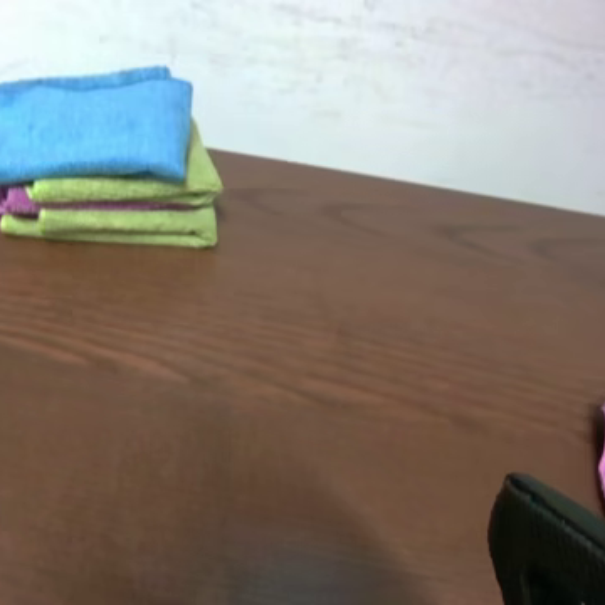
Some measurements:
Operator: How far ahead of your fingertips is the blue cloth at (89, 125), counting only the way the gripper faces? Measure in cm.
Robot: 35.5 cm
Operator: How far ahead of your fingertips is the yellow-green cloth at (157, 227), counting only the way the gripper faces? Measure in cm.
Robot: 34.1 cm
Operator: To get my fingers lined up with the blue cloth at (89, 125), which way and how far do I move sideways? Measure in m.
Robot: left 0.111 m
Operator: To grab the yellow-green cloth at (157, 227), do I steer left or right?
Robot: left
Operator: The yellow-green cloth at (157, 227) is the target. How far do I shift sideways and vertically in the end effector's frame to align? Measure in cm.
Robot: left 6.3 cm, then down 6.3 cm
